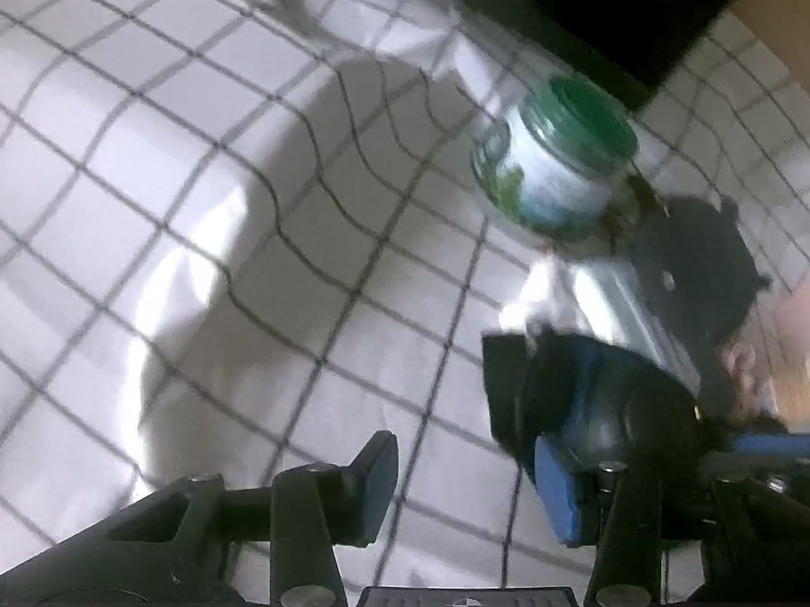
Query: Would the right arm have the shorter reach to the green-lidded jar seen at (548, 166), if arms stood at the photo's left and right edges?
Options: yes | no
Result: yes
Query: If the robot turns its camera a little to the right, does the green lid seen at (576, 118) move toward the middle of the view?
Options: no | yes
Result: yes
